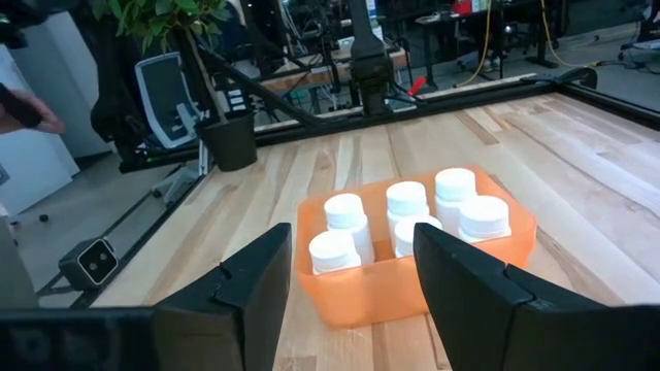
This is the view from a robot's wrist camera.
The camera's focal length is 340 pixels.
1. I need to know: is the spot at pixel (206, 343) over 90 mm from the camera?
nope
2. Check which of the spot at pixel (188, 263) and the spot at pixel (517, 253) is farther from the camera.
I'd go with the spot at pixel (188, 263).
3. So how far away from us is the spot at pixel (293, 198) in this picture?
Approximately 511 mm.
